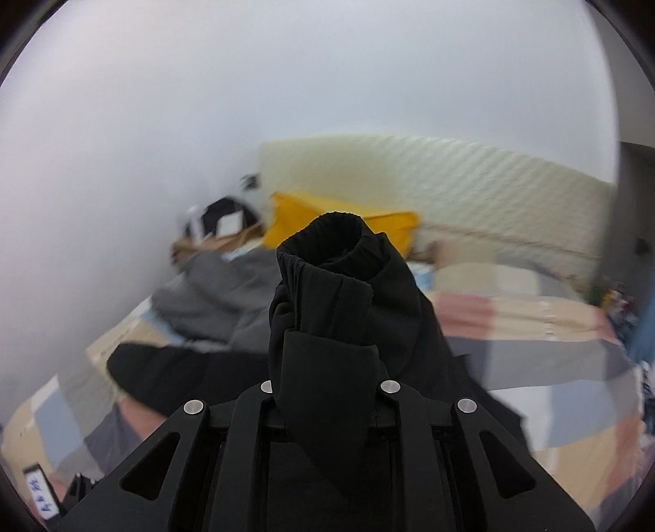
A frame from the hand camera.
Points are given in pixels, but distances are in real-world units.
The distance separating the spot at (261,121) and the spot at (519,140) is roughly 123.9 centimetres.
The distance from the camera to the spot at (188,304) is 65.4 centimetres.
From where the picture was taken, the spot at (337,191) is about 104.2 centimetres away.
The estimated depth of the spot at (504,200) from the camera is 75.7 centimetres.
